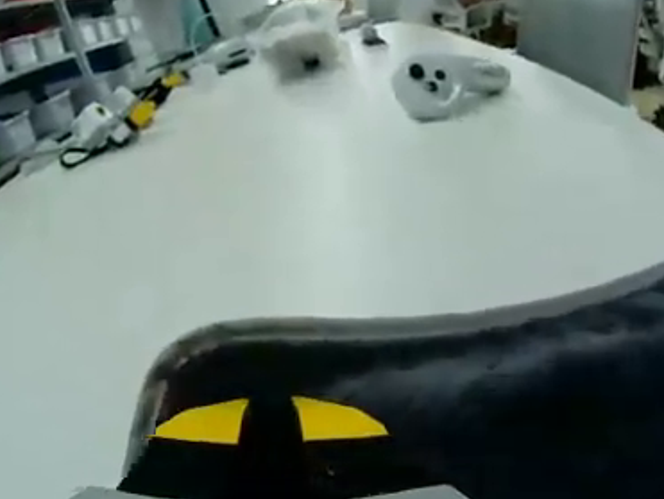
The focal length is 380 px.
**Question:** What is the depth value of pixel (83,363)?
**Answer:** It's about 0.160 metres away.

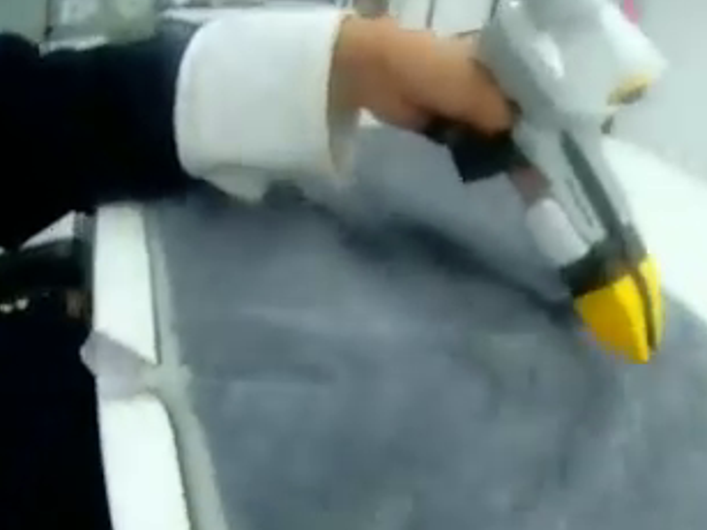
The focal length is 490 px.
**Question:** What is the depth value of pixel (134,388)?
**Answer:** It's about 0.154 metres away.

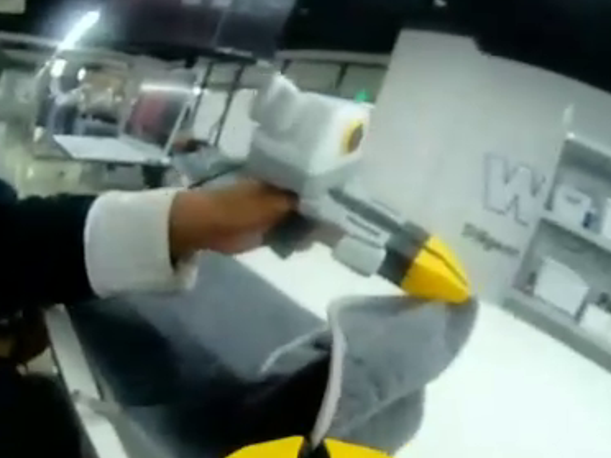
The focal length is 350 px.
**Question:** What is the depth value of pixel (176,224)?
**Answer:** It's about 0.266 metres away.

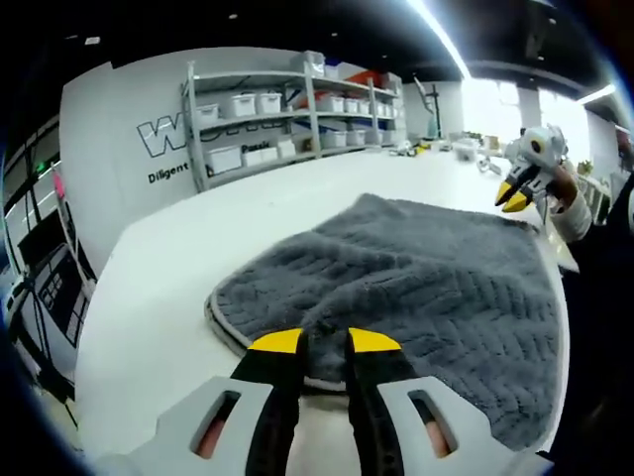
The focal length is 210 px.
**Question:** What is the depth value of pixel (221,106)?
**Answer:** It's about 1.803 metres away.

